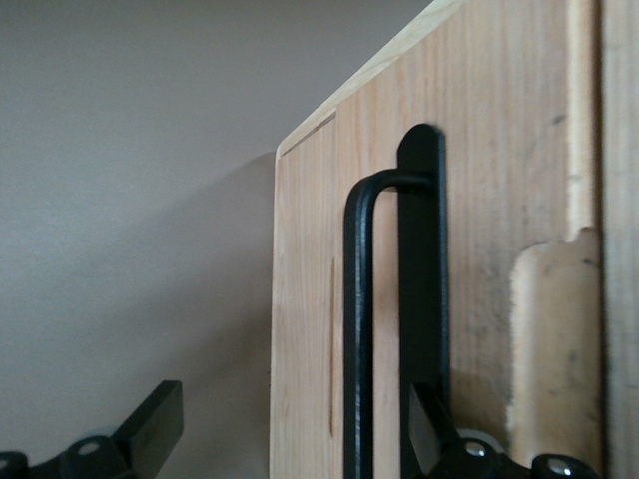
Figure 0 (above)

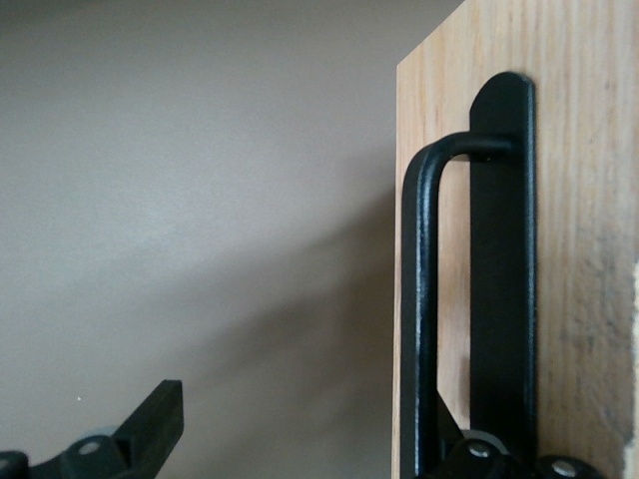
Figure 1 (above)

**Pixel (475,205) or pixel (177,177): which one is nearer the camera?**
pixel (475,205)

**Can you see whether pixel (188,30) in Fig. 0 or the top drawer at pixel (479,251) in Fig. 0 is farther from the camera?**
pixel (188,30) in Fig. 0

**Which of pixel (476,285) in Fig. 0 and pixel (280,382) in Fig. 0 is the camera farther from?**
pixel (280,382) in Fig. 0

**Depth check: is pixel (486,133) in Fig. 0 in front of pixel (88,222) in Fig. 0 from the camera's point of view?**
yes

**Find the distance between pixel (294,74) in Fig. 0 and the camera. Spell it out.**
forty-one centimetres

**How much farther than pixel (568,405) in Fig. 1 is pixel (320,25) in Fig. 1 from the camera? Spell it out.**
twenty-six centimetres

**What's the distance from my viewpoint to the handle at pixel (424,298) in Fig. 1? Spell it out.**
eleven centimetres

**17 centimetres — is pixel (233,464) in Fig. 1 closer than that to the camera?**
no

